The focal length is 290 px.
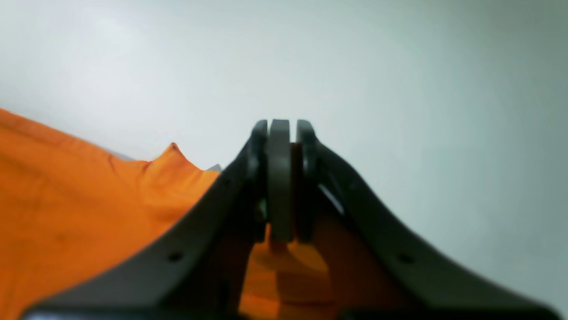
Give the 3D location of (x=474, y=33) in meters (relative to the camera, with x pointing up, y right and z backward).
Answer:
(0.135, 0.204, -0.301)

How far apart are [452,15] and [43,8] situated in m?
0.441

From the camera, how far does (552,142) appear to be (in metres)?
0.268

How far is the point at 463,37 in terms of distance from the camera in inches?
11.81

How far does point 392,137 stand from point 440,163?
50 mm

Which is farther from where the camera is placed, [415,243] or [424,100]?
[424,100]

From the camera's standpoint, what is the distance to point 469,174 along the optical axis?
0.868 feet

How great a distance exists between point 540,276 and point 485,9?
0.272 m

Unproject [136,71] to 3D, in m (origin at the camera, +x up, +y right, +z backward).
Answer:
(0.090, -0.150, -0.293)

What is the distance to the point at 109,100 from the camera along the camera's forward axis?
0.947 feet

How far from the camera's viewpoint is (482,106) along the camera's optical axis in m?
0.281

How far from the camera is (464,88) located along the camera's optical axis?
0.287m

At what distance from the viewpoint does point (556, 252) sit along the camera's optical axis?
9.61 inches

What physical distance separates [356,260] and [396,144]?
22.8 cm

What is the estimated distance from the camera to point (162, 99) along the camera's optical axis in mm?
290

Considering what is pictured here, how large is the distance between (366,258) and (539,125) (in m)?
0.316

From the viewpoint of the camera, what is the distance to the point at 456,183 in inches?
10.37

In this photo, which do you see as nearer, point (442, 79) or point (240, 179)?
point (240, 179)

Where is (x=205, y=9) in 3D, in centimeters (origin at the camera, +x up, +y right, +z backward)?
(16.3, -8.5, -30.8)

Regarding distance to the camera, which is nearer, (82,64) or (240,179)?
(240,179)

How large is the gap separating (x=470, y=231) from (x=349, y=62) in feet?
0.641
